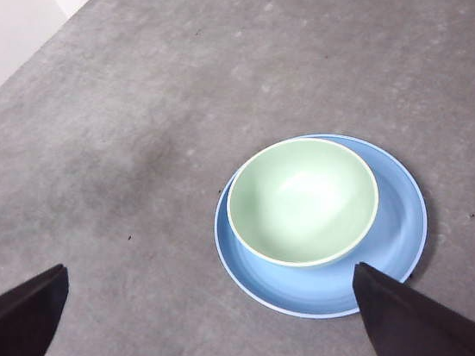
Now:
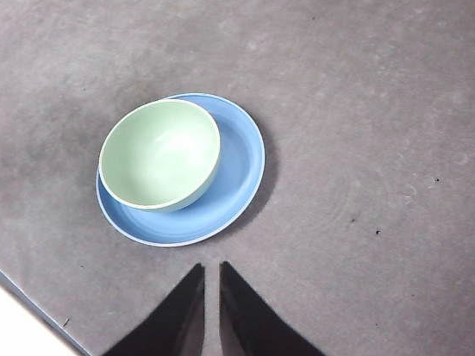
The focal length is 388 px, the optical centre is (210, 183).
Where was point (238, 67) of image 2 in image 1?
[252, 110]
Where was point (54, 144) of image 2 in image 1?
[74, 196]
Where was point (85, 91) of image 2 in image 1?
[104, 143]
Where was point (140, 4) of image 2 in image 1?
[156, 57]
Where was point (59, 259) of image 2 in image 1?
[76, 315]
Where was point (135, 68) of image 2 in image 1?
[152, 117]
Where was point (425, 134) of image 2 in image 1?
[454, 167]
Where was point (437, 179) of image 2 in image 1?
[473, 215]
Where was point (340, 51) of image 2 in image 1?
[355, 87]
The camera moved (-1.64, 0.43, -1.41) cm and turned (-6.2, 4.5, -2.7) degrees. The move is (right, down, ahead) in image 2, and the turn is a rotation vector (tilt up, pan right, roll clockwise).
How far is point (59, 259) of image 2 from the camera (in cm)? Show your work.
In image 1: (76, 315)
Lens distortion: small
With the camera's turn undone = (76, 315) rotated by (6.2, -4.5, 2.7) degrees = (40, 266)
Disparity in x = 40 - 59 = -19 px
Pixels from centre = 40 - 210 = -170 px
Depth = (focal length * move right - pixels from centre * move ahead) / disparity = (388 * (-1.64) - (-170) * (-1.41)) / (-19) = (-636.32 - 239.7) / (-19) = -876.02 / (-19) = 46.1 cm
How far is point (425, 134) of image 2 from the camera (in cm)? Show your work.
In image 1: (454, 167)
Lens distortion: small
With the camera's turn undone = (454, 167) rotated by (6.2, -4.5, 2.7) degrees = (417, 137)
Disparity in x = 417 - 425 = -8 px, too small to triangulate
Depth by eye ~ 42.3 cm
